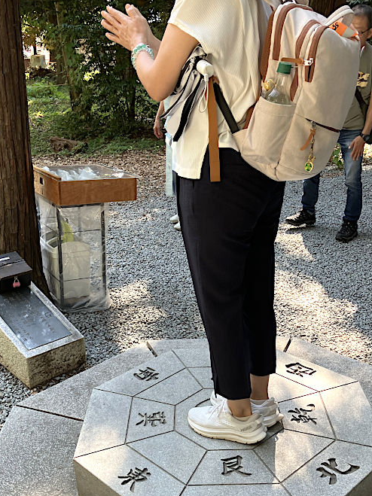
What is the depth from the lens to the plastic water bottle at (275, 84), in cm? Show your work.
Opposite edges: (280, 61), (280, 104)
True size across the view ≈ 11.9 cm
Apparent size = 104 - 61 = 43 px
Focal length ≈ 590 px
Distance = focal length * true size / apparent size = 590 * 11.9 / 43 = 163.3 cm
